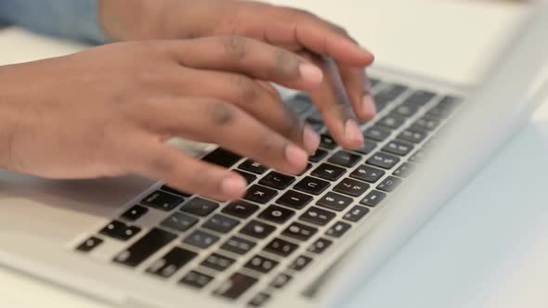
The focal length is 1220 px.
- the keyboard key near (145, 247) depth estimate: 74.5 centimetres
